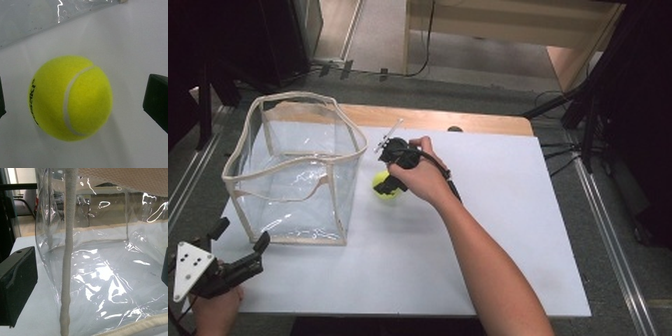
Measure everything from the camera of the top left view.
**Question:** gripper aperture needed for the ball at [71, 97] (centimetres)? Just the number.
**Answer:** 5.8

